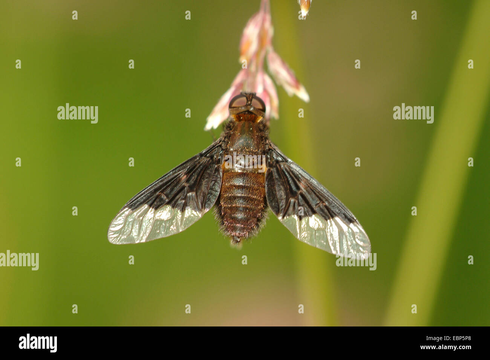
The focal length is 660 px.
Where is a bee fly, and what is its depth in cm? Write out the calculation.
Location: (242, 192)
Opposite edges: (138, 192), (352, 214)
Size in pixels = √((352 - 138)² + (214 - 192)²) = 215 px
Actual size ≈ 1.5 cm
Depth = focal length × actual size / size in pixels = 660 × 1.5 / 215 = 4.6 cm
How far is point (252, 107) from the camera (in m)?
0.045
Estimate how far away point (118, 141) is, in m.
0.059
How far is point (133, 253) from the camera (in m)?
0.058
